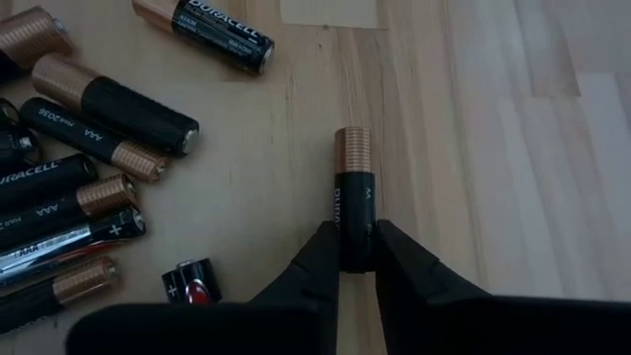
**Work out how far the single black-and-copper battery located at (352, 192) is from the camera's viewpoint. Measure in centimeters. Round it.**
about 10 cm

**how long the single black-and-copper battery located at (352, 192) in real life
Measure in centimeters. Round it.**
about 5 cm

